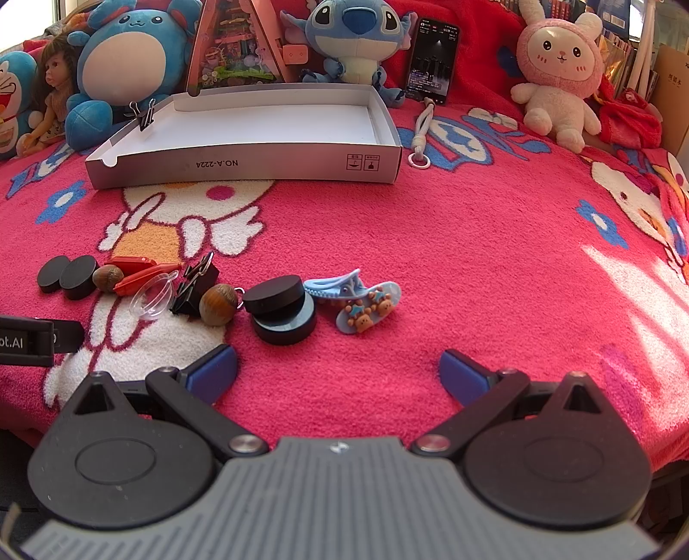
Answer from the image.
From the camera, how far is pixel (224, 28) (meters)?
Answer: It's roughly 0.369 meters from the lens.
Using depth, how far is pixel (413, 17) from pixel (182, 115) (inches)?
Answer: Best guess: 16.7 inches.
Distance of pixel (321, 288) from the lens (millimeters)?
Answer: Close to 172 millimeters.
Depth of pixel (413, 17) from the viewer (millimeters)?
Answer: 419 millimeters.
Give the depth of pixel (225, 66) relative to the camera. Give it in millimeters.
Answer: That's 412 millimeters.
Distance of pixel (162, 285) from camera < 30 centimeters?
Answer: yes
